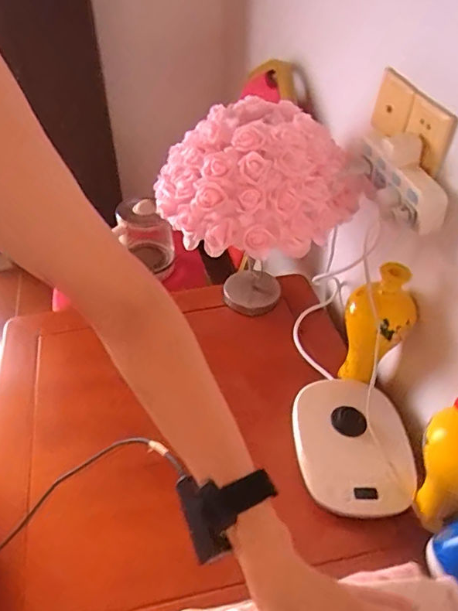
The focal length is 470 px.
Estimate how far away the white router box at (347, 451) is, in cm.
71.5
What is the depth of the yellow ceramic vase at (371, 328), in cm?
74.2
